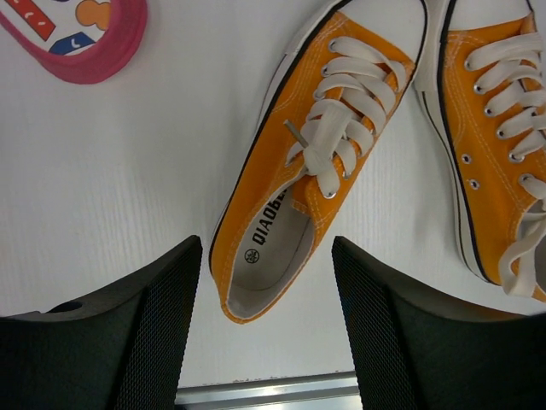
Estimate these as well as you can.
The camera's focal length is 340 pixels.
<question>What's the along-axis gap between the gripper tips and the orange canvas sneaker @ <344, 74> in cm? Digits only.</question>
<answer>11.3</answer>
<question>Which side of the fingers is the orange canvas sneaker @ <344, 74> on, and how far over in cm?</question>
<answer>right by 4.8</answer>
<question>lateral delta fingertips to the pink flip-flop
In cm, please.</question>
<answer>left by 11.0</answer>
